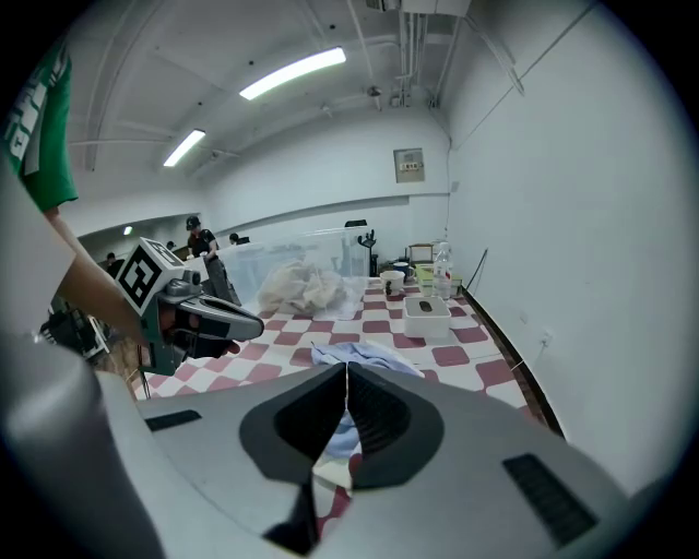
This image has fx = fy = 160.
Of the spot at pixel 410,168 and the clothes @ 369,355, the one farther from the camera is the spot at pixel 410,168.
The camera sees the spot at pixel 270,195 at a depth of 9.7 ft.
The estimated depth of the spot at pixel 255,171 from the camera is 9.3 ft.
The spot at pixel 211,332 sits 0.5 ft from the camera.
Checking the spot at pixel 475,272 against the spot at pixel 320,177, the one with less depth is the spot at pixel 475,272.
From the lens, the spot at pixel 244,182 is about 9.7 ft away.
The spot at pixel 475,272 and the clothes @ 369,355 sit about 7.0 ft from each other.
